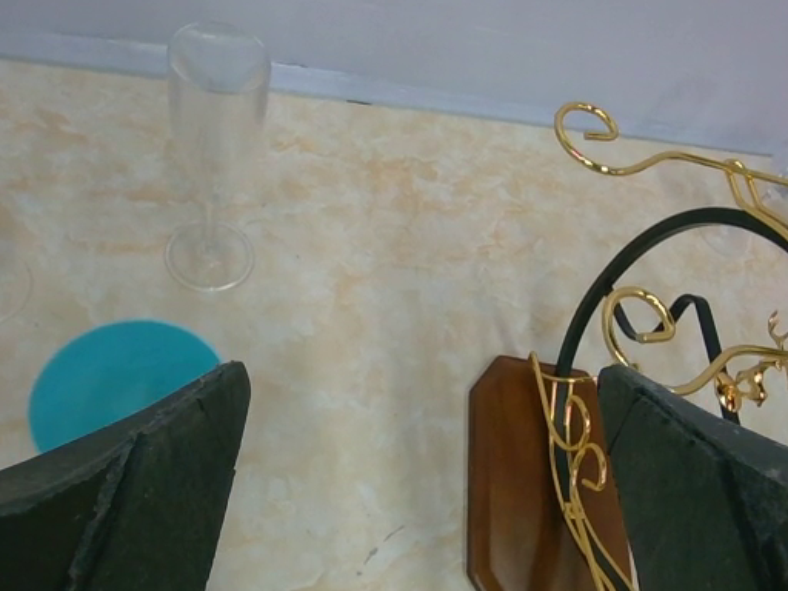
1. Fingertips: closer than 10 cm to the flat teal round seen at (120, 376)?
no
